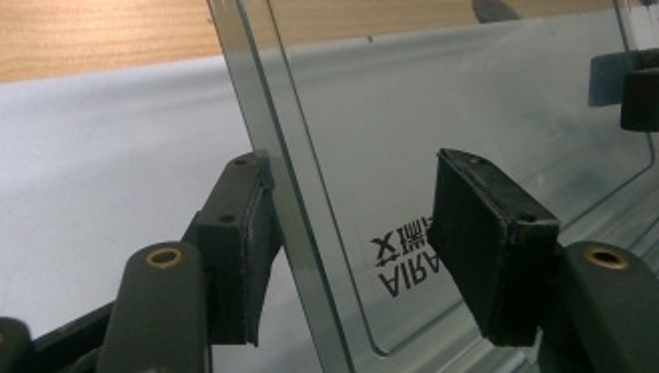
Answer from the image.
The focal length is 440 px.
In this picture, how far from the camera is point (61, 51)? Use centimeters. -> 15.4
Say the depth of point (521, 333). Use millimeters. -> 79
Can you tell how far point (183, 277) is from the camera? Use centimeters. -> 6.4
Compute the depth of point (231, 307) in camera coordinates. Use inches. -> 3.0
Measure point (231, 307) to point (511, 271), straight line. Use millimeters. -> 49
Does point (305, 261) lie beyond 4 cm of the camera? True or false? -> true
